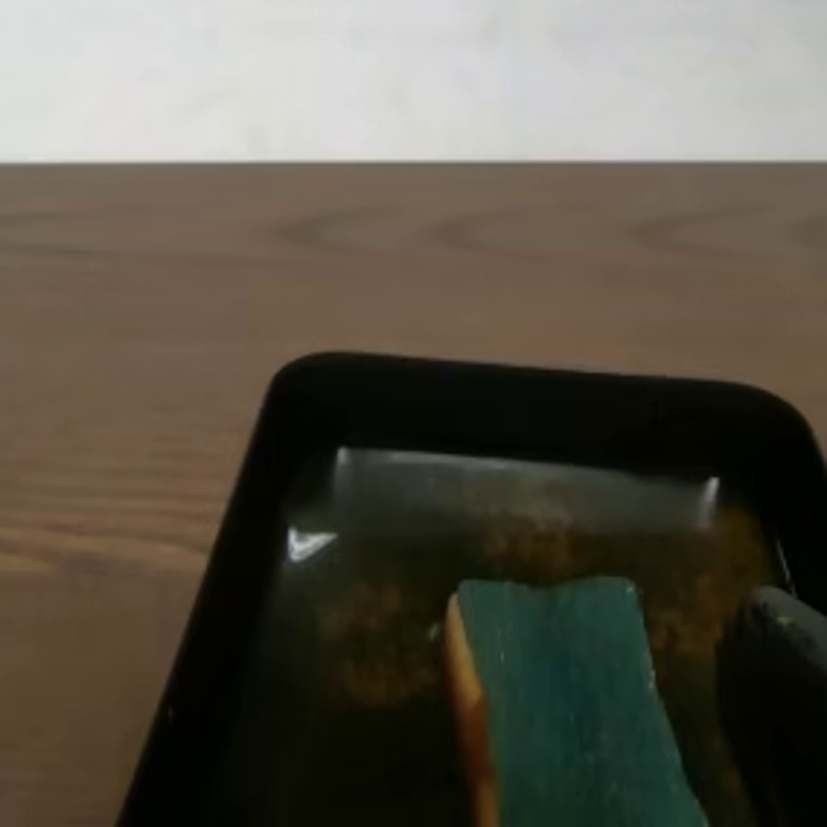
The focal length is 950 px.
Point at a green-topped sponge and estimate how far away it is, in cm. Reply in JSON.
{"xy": [578, 697], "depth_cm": 23.9}
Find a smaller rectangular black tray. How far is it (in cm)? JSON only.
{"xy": [531, 397], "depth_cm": 34.5}
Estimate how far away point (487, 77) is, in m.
0.57
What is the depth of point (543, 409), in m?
0.35
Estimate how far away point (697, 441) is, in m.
0.34
